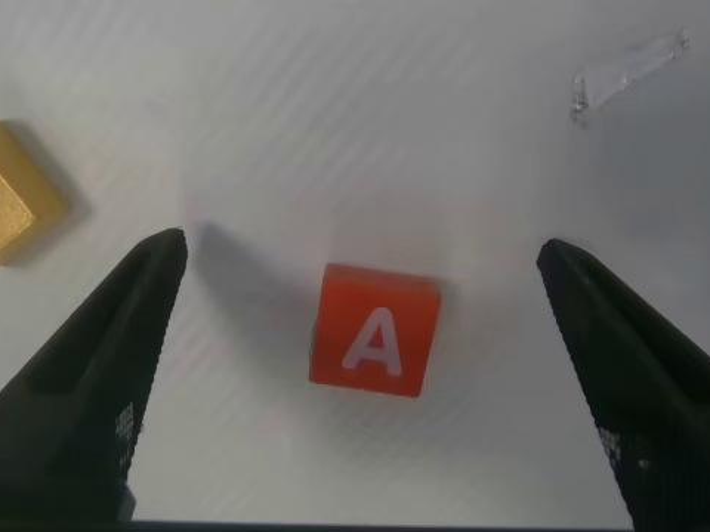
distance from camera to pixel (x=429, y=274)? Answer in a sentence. I'd estimate 13.5 centimeters.
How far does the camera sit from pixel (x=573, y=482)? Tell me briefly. Approximately 15.3 centimeters.
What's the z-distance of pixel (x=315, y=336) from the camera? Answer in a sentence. Pixel (x=315, y=336) sits about 12.5 centimeters away.
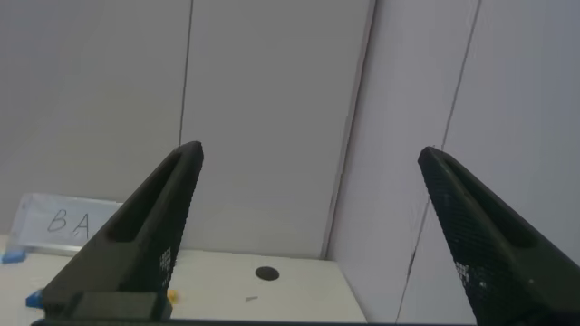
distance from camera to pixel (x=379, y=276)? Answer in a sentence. I'd estimate 60.8 centimeters.
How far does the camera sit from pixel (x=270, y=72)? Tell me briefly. Approximately 69.5 centimeters.
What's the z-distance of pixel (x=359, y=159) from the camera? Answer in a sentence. Pixel (x=359, y=159) sits about 73.2 centimeters away.
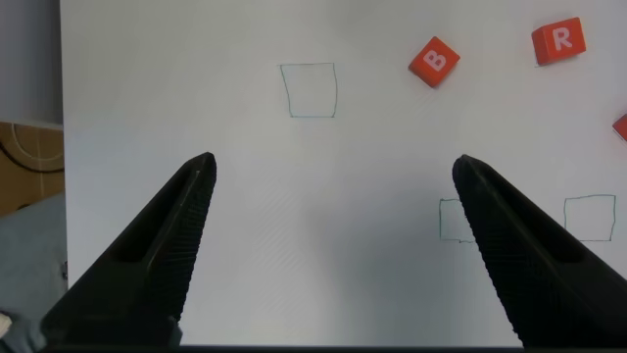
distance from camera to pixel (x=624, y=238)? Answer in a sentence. I'd estimate 27.6 centimeters.
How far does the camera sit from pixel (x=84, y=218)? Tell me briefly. Approximately 30.7 centimeters.
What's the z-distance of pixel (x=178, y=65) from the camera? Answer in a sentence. Pixel (x=178, y=65) sits about 29.8 centimeters away.
